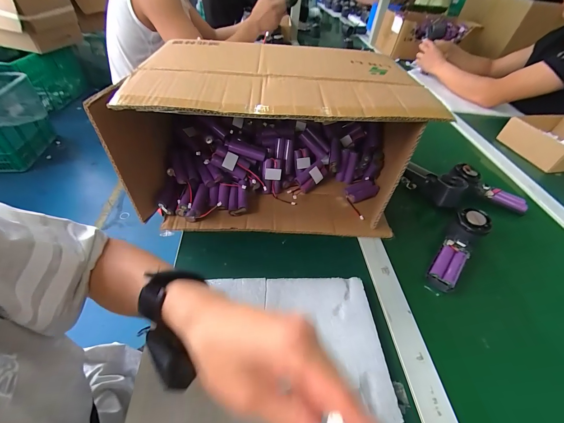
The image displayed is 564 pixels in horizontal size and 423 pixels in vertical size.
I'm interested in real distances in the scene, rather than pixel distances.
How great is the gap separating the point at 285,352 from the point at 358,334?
21.8 centimetres

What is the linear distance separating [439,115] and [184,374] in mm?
379

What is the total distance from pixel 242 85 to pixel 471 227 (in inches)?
17.20

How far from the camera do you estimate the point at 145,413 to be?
0.255 m

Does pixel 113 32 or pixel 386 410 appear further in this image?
pixel 113 32

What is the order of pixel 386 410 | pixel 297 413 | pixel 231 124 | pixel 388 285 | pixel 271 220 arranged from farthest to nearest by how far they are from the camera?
pixel 231 124
pixel 271 220
pixel 388 285
pixel 386 410
pixel 297 413

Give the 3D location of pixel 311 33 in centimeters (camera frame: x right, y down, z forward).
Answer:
(17.3, -104.6, 151.9)

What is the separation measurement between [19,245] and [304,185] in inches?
15.85

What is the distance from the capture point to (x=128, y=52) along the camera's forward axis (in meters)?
0.803

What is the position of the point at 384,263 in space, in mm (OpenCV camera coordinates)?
(168, 84, 423)

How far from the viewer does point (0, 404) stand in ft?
0.612

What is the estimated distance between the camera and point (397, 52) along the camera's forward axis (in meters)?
1.261

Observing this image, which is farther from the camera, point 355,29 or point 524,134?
point 355,29

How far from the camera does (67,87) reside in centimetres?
212.7

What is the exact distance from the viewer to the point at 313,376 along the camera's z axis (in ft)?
0.480

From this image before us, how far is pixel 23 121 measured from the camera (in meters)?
1.563

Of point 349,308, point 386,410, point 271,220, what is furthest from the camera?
point 271,220

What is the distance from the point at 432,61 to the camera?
102.3 centimetres

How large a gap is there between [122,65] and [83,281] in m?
0.859

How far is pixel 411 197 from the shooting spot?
1.925ft

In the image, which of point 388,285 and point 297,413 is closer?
point 297,413

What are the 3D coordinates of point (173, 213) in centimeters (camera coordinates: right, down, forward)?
(-18.8, 0.4, 44.7)

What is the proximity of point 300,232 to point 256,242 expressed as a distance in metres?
0.078
